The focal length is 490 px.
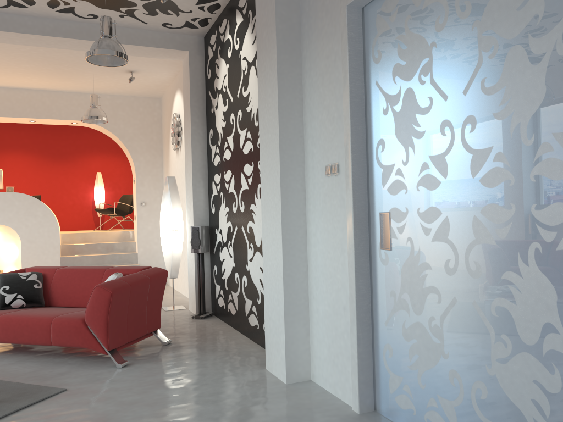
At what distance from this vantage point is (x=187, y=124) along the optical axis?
20.6ft

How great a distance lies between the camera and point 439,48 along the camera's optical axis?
7.81ft

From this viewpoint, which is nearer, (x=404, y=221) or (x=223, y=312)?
(x=404, y=221)

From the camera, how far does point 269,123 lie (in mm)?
3664

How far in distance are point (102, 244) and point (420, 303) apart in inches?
299

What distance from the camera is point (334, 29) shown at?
314 centimetres

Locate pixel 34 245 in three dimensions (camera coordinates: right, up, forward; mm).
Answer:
(-4212, -596, 8328)

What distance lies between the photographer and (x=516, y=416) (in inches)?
79.2

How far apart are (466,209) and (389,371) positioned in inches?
44.4

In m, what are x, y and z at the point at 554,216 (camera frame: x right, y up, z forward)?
(1.03, -0.02, 1.83)

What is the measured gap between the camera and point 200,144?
6130 millimetres

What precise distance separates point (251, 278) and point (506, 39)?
10.7ft

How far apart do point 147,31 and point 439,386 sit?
5211 millimetres

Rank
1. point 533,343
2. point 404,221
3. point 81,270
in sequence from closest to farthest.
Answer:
point 533,343
point 404,221
point 81,270

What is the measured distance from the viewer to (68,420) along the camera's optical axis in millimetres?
2962

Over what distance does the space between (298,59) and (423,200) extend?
1.62 metres

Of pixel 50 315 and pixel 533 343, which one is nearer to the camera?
pixel 533 343

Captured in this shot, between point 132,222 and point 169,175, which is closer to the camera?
point 169,175

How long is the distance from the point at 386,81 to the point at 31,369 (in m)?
3.58

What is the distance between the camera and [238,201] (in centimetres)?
505

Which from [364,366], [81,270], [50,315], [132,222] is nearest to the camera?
[364,366]

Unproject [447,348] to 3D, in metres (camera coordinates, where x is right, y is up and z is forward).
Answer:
(0.81, -0.67, 2.38)

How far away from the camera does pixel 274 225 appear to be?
363 centimetres
